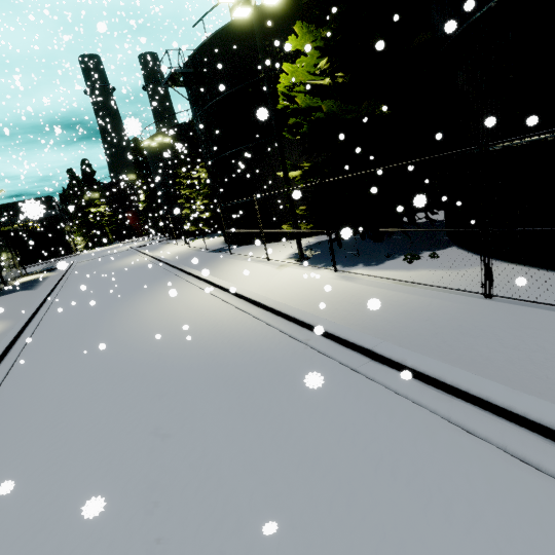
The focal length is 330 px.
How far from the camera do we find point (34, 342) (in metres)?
11.4

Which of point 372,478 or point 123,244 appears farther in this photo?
point 123,244

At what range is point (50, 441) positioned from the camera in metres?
5.44

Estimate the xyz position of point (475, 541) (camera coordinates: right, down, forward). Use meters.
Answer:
(1.71, 2.28, 2.81)

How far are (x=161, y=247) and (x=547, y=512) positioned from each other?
38902mm

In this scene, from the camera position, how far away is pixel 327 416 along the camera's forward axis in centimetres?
468

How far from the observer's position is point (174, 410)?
5597 millimetres

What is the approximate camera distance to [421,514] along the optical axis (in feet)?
10.2

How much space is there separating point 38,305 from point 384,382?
18387 mm

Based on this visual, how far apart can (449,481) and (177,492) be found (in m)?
3.09

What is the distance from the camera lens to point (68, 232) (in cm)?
6759

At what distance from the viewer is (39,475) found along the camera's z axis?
4674mm

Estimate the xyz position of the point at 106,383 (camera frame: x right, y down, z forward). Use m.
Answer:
(-3.83, 2.39, 7.13)

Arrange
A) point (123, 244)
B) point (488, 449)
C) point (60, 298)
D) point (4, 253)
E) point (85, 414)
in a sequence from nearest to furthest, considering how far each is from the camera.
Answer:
point (488, 449), point (85, 414), point (60, 298), point (4, 253), point (123, 244)

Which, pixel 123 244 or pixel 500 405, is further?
pixel 123 244

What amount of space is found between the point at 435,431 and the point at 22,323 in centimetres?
1583

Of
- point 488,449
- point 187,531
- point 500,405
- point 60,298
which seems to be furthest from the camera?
point 60,298

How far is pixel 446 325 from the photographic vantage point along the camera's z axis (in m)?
6.44

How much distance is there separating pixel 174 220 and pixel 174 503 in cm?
4047

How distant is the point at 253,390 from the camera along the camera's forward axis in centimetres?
572

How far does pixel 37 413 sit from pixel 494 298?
976cm

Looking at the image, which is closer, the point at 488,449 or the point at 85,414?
the point at 488,449

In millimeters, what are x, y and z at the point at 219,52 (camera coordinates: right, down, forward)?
(-3363, -12811, 19271)
